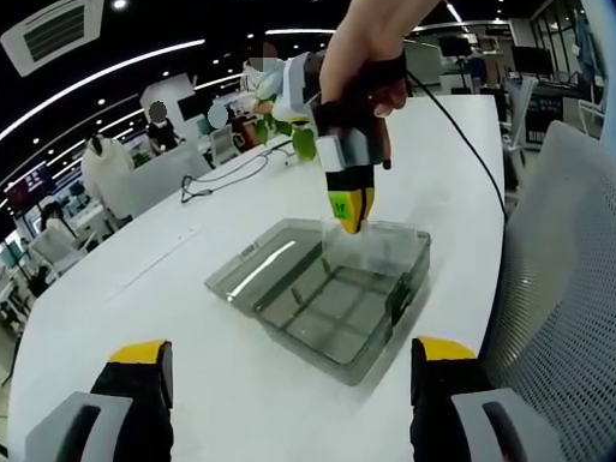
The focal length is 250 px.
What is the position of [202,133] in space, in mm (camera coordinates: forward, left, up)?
(3443, 1598, 1500)

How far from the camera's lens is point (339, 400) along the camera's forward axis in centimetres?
17.0

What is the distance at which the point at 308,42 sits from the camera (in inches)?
175.33

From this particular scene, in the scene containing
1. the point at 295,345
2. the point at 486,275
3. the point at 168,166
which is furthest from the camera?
the point at 168,166

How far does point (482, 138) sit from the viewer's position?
55.0 cm

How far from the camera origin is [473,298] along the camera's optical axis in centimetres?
20.7

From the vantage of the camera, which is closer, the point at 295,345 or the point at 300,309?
the point at 295,345

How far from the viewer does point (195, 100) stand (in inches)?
126.84

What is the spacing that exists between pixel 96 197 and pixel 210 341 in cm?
226.1

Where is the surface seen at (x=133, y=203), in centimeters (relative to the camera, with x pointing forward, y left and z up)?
(98.2, 81.2, 13.1)

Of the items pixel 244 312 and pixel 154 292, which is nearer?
pixel 244 312

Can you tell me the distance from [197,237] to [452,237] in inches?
19.48

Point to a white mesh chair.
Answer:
[584,305]

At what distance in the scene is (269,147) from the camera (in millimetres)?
1173

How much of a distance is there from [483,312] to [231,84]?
591.6cm

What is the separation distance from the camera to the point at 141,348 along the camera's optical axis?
0.082 metres

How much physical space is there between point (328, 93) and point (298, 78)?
0.122 feet

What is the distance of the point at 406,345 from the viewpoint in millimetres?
196

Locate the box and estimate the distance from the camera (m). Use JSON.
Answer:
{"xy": [320, 293], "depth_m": 0.283}
